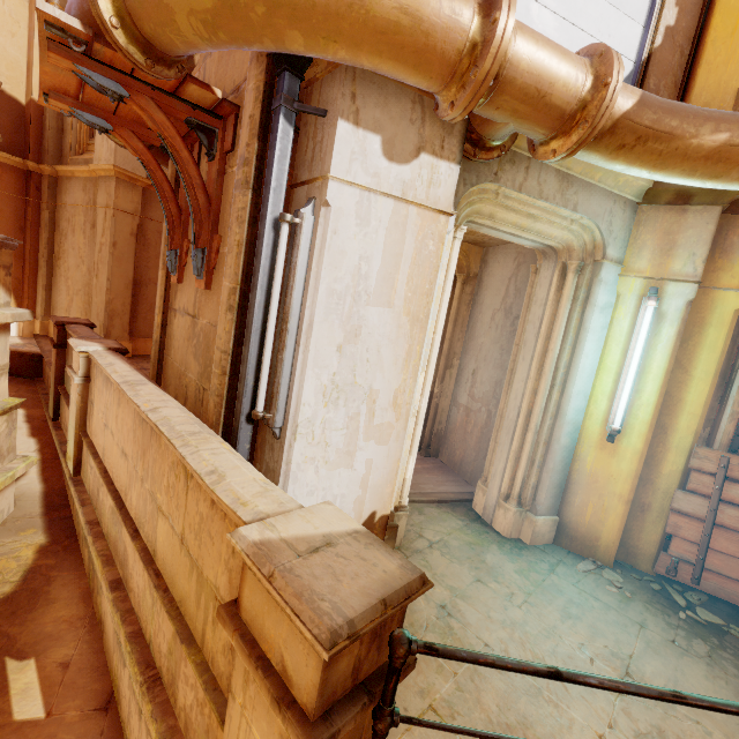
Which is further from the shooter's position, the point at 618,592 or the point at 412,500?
the point at 412,500

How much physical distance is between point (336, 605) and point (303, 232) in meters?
2.28

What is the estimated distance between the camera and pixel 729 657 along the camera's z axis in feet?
10.2

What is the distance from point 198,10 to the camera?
217 centimetres

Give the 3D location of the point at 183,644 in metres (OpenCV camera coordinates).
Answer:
(-1.18, 1.75, 2.35)

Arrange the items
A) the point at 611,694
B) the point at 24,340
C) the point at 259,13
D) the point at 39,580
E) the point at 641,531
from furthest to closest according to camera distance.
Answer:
1. the point at 24,340
2. the point at 39,580
3. the point at 641,531
4. the point at 611,694
5. the point at 259,13

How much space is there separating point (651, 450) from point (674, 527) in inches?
32.2

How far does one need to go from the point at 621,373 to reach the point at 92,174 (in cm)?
1222

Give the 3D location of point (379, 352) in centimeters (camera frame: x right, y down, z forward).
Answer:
(8, -13, 295)

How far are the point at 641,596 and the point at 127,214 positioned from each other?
1203 centimetres

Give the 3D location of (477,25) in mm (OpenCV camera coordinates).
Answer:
(624, -1986, 2137)

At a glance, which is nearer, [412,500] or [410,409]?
[410,409]

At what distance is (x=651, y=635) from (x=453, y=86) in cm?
459

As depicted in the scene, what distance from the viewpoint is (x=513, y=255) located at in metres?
5.27

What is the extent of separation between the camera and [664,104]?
2707 mm

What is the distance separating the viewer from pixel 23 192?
9922 mm

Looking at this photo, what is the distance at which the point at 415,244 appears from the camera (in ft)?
9.41

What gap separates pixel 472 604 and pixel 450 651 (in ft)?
6.61

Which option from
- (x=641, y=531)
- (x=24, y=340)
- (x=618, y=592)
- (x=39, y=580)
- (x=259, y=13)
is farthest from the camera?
(x=24, y=340)

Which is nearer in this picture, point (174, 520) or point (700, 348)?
point (174, 520)

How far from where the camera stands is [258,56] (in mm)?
2639

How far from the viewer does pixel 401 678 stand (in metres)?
1.62

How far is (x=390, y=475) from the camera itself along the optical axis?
3217mm
